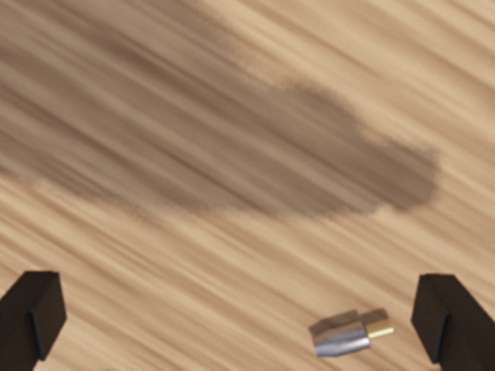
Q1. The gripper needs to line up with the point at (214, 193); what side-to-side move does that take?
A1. Left by 10 millimetres.

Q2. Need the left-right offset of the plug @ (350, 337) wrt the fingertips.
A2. Right by 43 millimetres.

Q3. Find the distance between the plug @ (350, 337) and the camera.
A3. 156 millimetres.

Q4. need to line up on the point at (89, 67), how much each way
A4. Left by 59 millimetres, then up by 52 millimetres.

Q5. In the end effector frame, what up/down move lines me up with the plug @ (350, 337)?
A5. Down by 47 millimetres.

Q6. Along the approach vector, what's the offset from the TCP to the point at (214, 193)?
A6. 54 millimetres.

